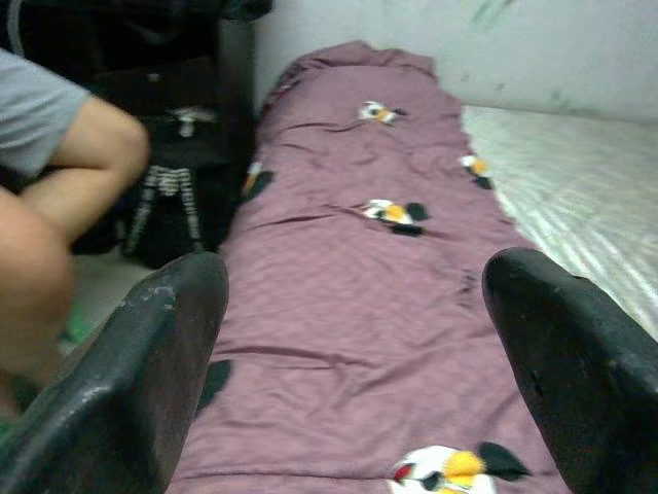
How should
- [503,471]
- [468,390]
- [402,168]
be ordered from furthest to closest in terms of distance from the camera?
1. [402,168]
2. [468,390]
3. [503,471]

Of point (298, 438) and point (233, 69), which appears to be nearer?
point (298, 438)

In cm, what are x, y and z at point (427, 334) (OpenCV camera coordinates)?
(12.7, 11.7, 54.1)

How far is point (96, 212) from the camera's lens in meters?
0.796

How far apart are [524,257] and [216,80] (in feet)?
3.493

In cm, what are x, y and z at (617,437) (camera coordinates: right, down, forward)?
(4.0, 2.7, 5.8)

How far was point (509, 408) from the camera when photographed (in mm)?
460

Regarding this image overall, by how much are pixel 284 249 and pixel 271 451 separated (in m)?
0.334

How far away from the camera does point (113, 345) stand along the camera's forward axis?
60 millimetres

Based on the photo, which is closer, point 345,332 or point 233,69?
point 345,332

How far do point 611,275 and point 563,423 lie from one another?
0.778 meters

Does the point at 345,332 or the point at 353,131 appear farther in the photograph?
the point at 353,131

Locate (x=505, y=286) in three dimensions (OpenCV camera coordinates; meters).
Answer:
(0.039, 0.009, 0.091)

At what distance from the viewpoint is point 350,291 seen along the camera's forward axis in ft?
1.987

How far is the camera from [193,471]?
396 millimetres

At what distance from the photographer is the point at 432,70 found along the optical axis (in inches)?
50.34

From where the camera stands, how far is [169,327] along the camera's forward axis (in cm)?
6.7

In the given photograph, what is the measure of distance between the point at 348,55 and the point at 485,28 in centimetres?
43.2

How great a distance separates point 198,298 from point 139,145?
2.759 feet

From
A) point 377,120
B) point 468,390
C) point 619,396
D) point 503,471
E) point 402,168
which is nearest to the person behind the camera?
point 619,396

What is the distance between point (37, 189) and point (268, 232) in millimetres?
419

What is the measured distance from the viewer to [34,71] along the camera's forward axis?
0.713 metres

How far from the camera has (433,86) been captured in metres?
1.216
